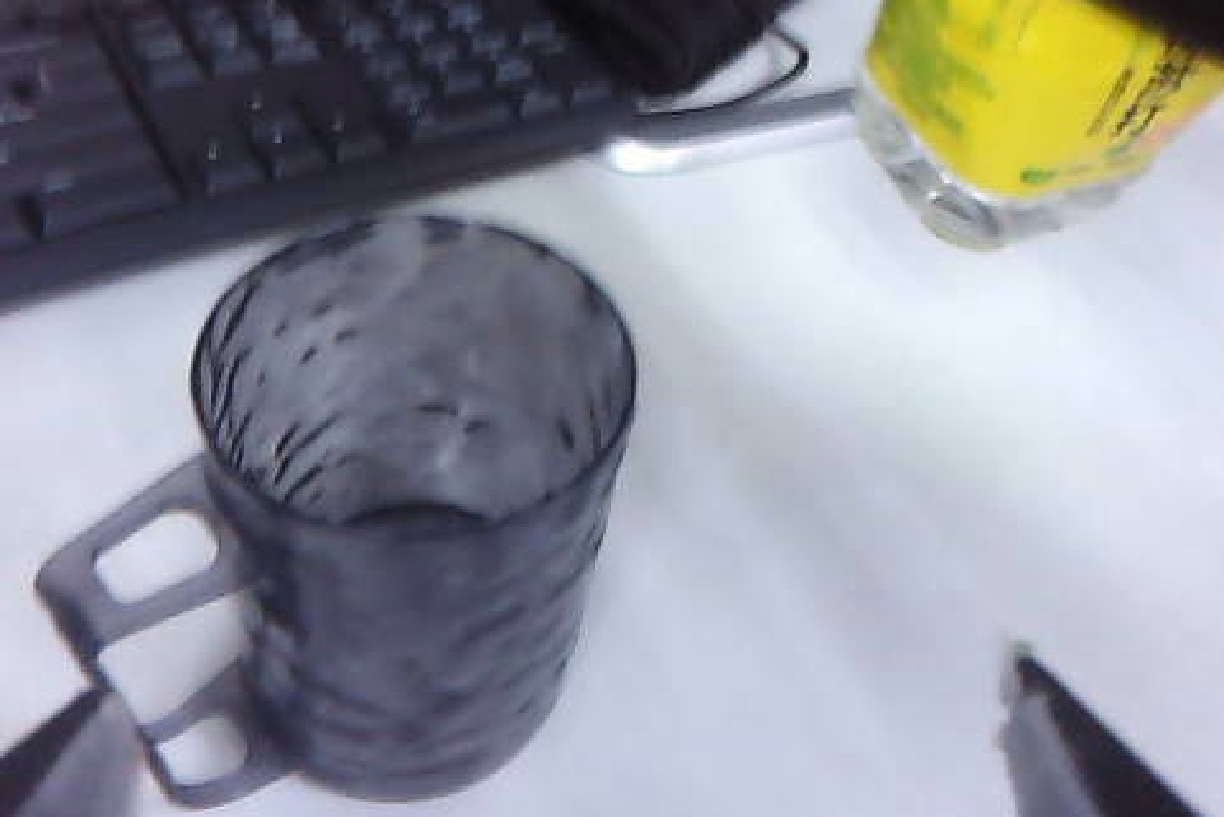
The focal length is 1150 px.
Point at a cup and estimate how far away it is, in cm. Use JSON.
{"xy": [410, 500], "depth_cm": 28.5}
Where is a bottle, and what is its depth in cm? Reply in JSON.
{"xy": [1034, 19], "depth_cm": 20.9}
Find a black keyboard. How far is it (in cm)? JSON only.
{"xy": [169, 118], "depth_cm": 35.5}
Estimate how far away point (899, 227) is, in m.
0.408
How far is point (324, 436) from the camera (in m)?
0.258
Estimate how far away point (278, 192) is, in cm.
34.3
